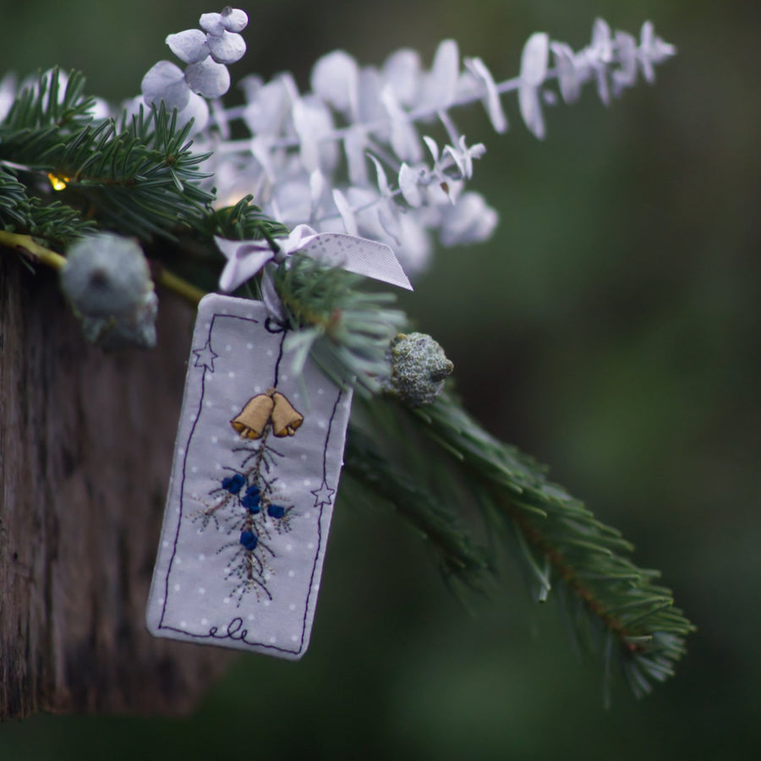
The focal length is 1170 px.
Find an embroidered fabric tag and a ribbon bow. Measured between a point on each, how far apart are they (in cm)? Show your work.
Embroidered fabric tag: pixel (249, 489), depth ~ 37.6 cm
Ribbon bow: pixel (312, 247), depth ~ 37.5 cm
Offset in the image plane ~ 8.1 cm
Depth offset = 37.6 - 37.5 = 0.1 cm
Distance = sqrt(offset in the image plane**2 + depth offset**2) = sqrt(8.1**2 + 0.1**2) = 8.1 cm
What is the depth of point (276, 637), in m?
0.378
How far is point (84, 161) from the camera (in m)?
0.389
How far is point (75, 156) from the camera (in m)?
0.390
